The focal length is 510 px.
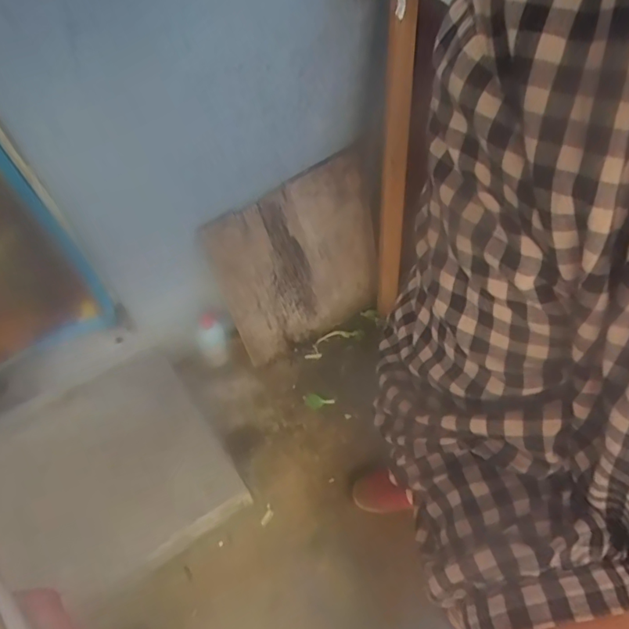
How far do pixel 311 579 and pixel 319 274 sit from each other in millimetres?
676

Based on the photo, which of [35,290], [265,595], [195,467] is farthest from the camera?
[195,467]

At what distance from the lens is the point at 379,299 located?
1.40 meters

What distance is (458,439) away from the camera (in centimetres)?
24.7

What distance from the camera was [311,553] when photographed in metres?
1.09

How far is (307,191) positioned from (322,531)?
0.74m

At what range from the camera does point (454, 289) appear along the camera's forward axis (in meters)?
0.23

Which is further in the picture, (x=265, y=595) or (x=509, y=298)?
(x=265, y=595)

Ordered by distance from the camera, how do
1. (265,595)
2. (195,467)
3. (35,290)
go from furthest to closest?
(195,467), (265,595), (35,290)

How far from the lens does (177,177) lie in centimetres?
83.9

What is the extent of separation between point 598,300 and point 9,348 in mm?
1098

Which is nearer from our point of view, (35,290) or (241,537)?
(35,290)

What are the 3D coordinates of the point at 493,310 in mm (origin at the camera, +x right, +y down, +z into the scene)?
(76, -1, 216)

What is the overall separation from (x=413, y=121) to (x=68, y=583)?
1093 mm

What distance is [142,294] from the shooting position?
1.02 meters

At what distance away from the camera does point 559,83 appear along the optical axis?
0.15 meters

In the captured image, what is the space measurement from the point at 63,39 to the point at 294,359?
39.09 inches

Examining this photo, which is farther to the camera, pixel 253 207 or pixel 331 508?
pixel 331 508

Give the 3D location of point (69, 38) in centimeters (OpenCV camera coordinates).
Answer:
(-17.7, -20.0, 36.7)

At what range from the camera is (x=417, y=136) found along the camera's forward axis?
1.01m

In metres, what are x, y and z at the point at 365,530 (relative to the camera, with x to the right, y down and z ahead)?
(0.113, 0.476, 1.123)

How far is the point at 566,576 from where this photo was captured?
210mm

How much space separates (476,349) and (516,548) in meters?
0.08
